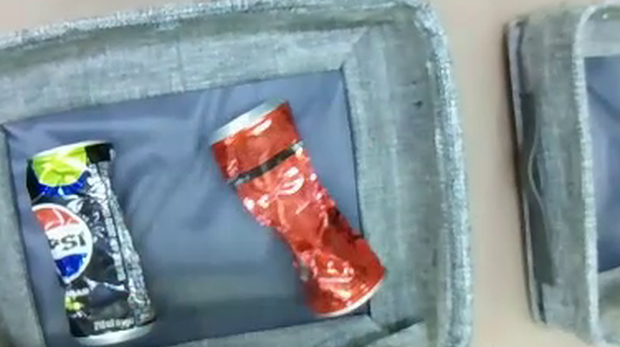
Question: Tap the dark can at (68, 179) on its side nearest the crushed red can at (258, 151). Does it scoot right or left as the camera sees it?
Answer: Left

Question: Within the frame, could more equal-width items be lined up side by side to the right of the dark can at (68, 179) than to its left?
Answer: Yes

